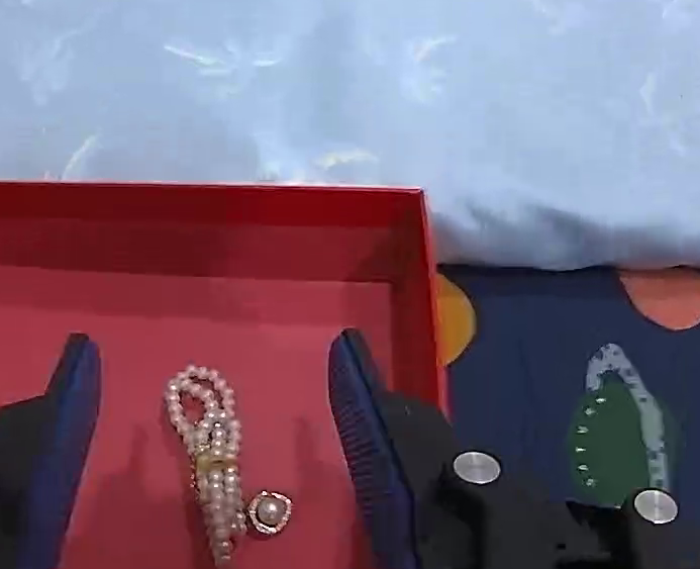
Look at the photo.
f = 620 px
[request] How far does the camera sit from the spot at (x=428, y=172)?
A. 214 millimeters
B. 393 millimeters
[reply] A
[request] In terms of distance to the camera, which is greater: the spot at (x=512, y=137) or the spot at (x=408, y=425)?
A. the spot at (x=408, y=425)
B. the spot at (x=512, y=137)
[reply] B
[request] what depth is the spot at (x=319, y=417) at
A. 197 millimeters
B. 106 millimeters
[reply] A
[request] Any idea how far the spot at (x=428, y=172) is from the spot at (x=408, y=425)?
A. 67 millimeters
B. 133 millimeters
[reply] B
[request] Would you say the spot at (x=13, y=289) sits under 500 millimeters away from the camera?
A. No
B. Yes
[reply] B
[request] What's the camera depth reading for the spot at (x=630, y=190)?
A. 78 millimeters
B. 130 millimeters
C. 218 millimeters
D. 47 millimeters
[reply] C
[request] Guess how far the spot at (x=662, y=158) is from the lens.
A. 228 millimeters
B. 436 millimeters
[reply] A
